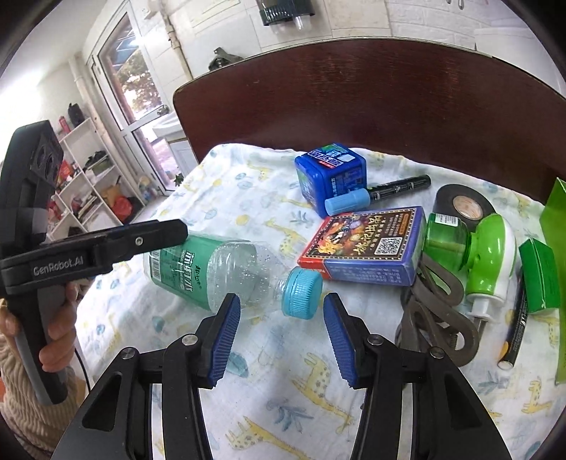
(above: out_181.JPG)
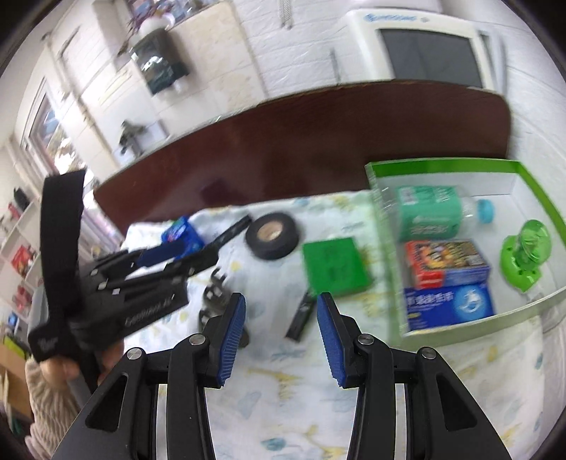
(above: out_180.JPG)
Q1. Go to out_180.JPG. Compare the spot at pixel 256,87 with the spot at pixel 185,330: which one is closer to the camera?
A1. spot at pixel 185,330

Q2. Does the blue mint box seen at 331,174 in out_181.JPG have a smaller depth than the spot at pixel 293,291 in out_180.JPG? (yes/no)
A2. Yes

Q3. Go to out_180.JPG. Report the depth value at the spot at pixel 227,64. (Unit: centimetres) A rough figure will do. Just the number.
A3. 57

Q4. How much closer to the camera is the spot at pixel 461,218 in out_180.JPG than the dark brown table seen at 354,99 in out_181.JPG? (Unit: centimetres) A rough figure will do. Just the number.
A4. 3

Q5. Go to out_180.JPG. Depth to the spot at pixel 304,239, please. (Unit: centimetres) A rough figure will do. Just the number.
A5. 28

